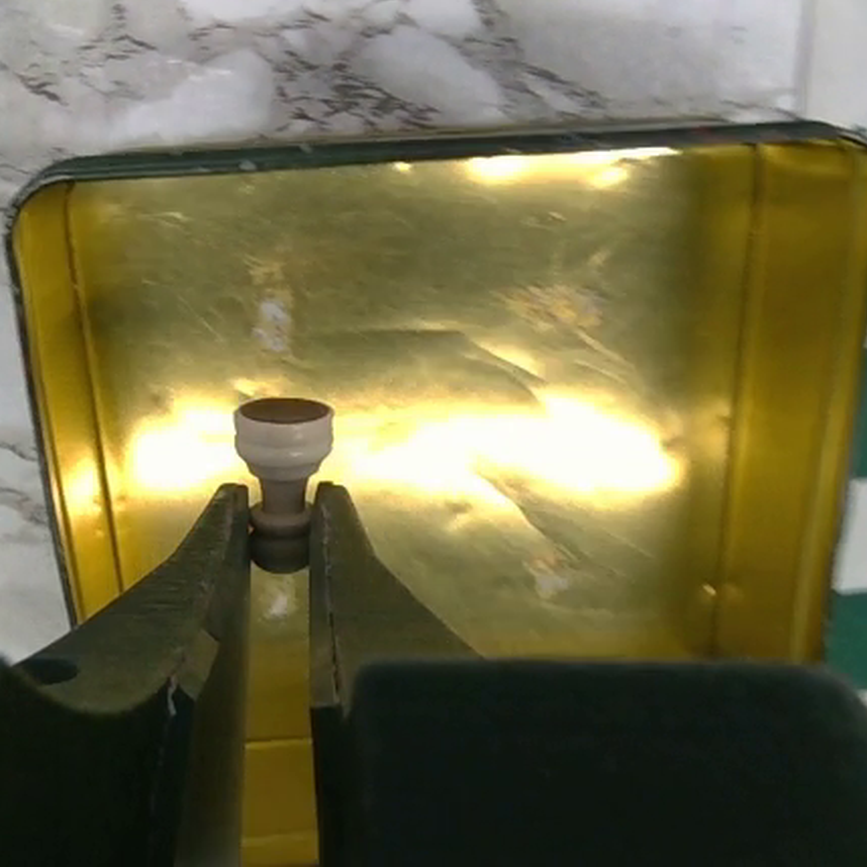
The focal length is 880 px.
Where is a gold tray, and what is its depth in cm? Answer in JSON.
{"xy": [560, 306], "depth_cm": 22.3}
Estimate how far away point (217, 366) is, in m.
0.22
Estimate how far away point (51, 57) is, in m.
0.20
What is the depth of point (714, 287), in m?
0.22
